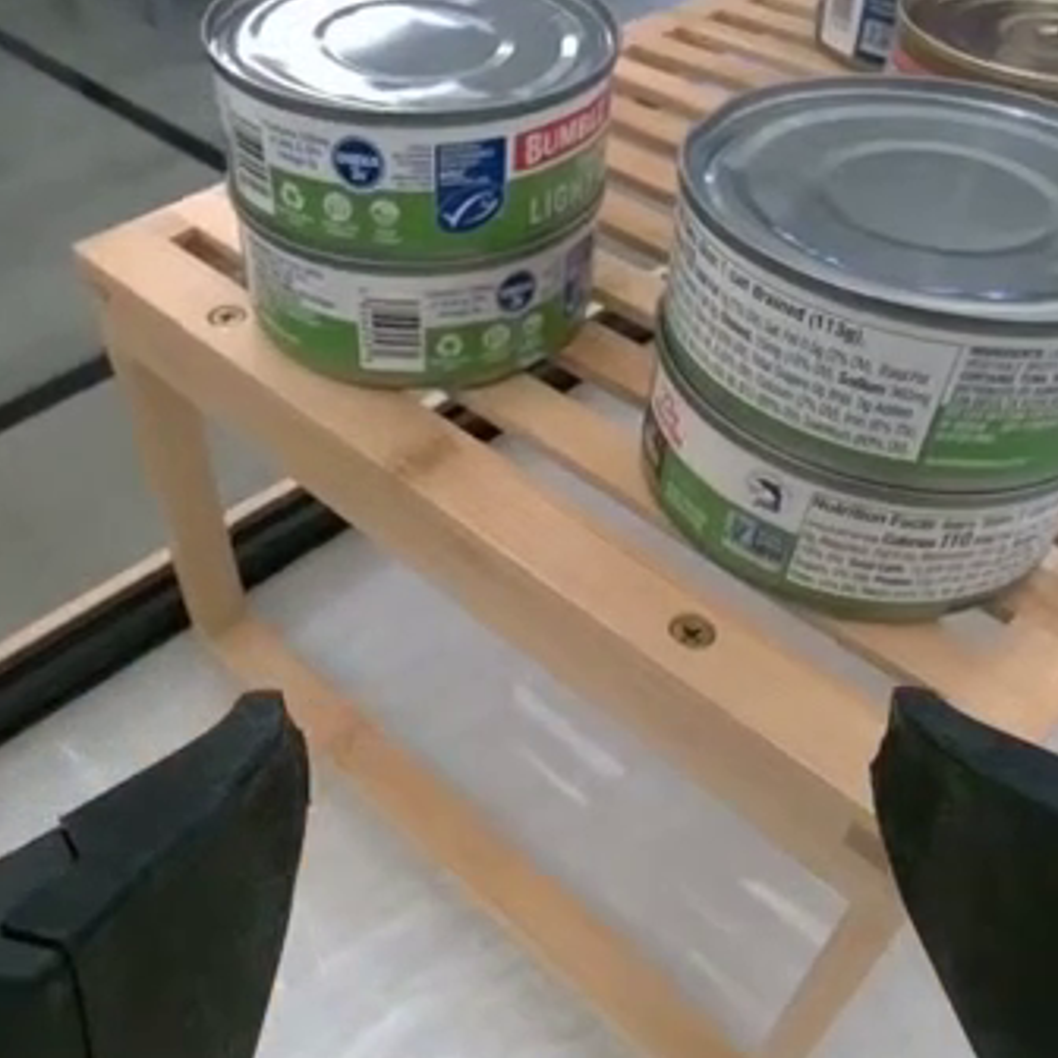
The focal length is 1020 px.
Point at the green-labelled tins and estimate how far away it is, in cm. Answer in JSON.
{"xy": [410, 177], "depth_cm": 19.0}
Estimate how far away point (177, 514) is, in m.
0.336
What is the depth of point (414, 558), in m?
0.224
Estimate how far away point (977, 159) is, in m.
0.176
